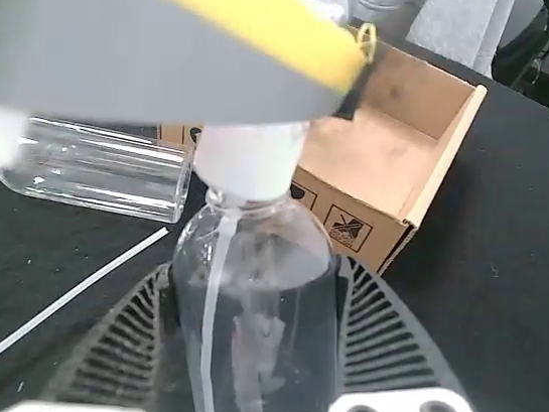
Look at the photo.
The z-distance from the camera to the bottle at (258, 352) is 0.120 m.
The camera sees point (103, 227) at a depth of 0.234 m.
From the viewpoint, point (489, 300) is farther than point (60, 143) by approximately 0.039 m.
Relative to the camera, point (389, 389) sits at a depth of 0.088 m.
